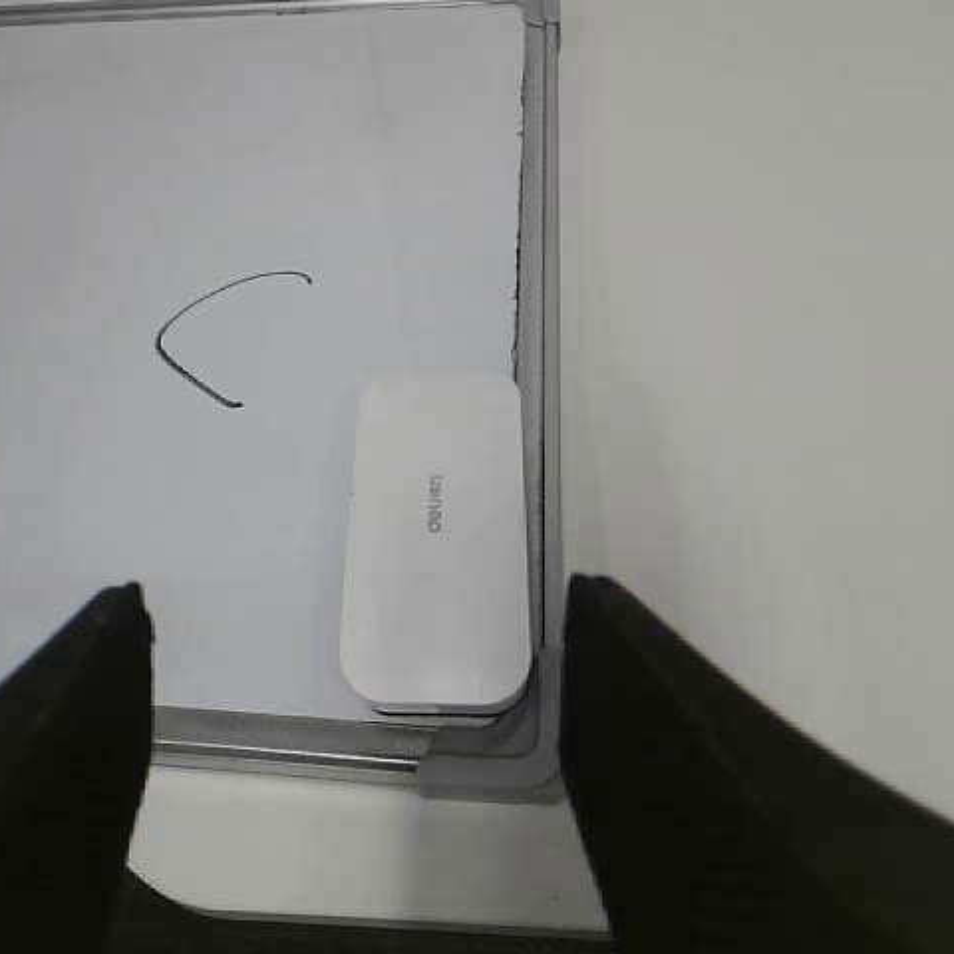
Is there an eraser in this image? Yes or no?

Yes.

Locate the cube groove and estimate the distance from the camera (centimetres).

I'd need a view that shows the cube groove, and this one doesn't.

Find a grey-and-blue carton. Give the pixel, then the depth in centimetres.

I don't see a grey-and-blue carton.

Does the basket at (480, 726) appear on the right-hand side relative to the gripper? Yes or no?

The camera can't see the basket from here.

